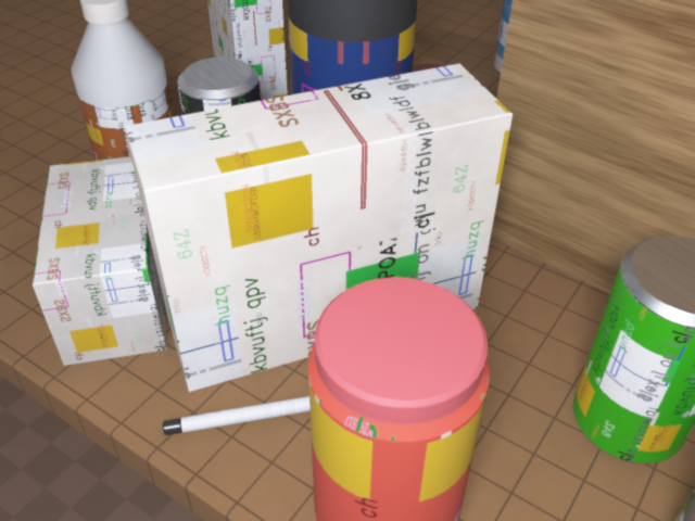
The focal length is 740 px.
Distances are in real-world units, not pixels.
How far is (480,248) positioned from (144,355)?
0.229m

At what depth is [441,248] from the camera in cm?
45.9

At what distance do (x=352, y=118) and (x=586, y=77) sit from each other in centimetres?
15.2

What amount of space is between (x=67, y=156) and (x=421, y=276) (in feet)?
1.174

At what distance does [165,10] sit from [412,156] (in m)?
0.586

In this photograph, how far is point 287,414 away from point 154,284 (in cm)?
11.8

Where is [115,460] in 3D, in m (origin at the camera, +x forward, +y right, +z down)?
(1.188, -0.374, 0.323)

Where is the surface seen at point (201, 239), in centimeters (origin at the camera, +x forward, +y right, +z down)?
(38.5, -7.6, -1.1)

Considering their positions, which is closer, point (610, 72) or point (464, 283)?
point (610, 72)

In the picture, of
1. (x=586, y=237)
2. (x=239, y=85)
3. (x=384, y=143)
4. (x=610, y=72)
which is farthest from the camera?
(x=586, y=237)

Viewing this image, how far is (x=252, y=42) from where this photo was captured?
1.921 feet

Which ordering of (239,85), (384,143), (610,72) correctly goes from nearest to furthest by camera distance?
(384,143) → (610,72) → (239,85)

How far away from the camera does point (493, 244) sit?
1.853ft

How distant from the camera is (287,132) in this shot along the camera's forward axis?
39.2 centimetres

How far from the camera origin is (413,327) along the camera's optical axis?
31.0 cm

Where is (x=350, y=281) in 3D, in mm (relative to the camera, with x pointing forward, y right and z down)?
(448, 2, 13)

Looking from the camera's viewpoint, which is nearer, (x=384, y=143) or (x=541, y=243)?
(x=384, y=143)

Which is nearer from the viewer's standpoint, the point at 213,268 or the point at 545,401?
the point at 213,268

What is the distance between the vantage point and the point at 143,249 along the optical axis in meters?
0.447

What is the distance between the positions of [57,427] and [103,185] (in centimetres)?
87.2

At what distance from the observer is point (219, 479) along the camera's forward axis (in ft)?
1.360

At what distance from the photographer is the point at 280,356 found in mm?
469

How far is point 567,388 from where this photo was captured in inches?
18.26
